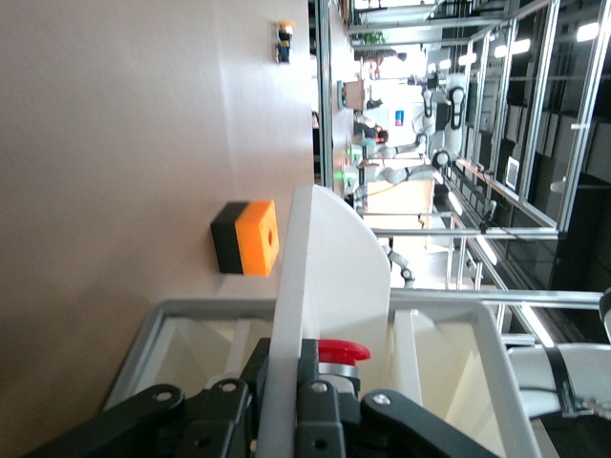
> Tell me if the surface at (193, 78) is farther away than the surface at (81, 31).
Yes
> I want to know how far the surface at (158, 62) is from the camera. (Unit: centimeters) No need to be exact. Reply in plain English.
About 34 cm from the camera.
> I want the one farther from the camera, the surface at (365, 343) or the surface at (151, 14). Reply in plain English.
The surface at (151, 14) lies farther out.
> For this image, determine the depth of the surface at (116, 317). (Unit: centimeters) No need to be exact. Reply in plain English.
29 cm.
